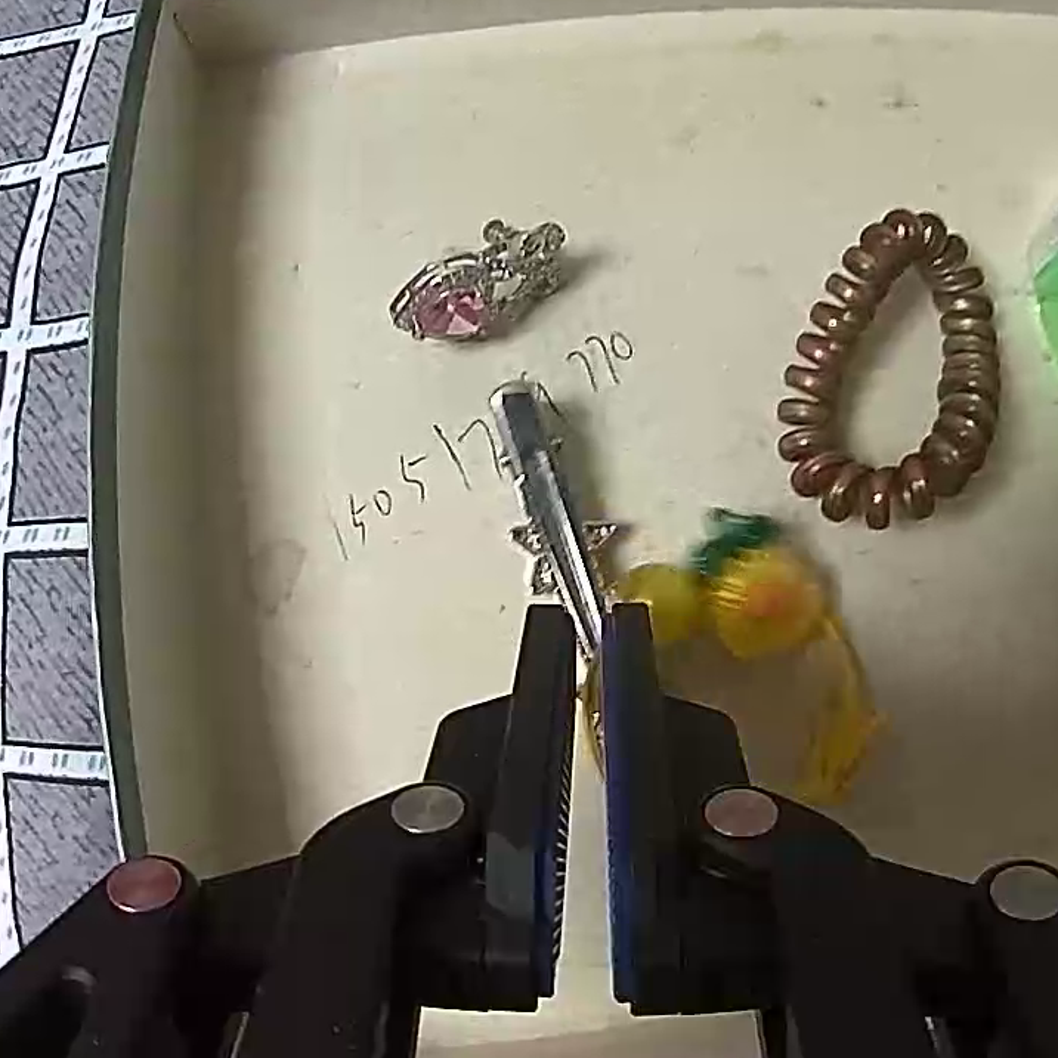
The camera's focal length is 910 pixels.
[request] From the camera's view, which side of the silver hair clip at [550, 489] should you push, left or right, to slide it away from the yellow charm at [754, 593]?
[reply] right
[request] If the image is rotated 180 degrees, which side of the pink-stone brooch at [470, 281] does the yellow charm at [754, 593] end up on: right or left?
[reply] left
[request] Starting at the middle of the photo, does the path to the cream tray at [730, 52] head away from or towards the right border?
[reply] towards
